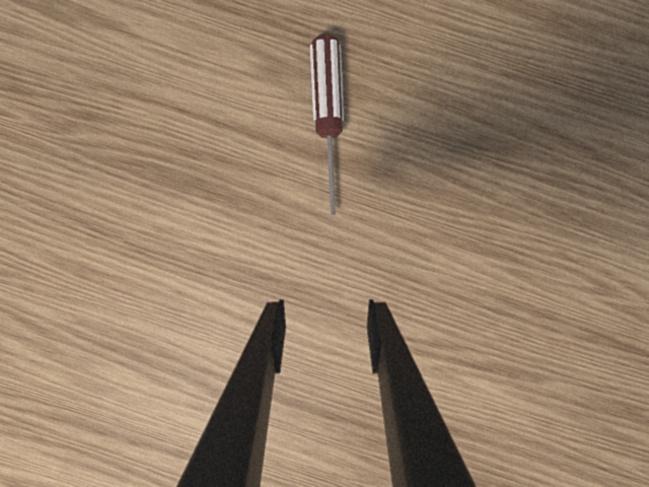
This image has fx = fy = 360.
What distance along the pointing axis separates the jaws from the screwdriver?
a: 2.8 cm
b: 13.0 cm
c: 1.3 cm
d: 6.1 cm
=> b
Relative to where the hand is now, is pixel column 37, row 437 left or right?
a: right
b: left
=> b
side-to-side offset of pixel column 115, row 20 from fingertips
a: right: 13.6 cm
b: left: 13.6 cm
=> b
